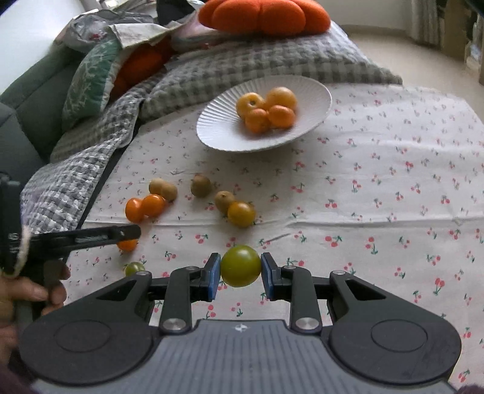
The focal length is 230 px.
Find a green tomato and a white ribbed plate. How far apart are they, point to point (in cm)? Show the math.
Green tomato: pixel (240, 266), depth ~ 12.7 cm
White ribbed plate: pixel (218, 127), depth ~ 34.9 cm
Difference across the image ~ 16.5 cm
Depth difference = 34.9 - 12.7 = 22.2 cm
Distance = sqrt(difference across the image**2 + depth difference**2) = sqrt(16.5**2 + 22.2**2) = 27.7 cm
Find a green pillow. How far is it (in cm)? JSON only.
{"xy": [90, 75], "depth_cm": 46.7}
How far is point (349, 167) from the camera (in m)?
0.262
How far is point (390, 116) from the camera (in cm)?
29.0
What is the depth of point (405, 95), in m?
0.305
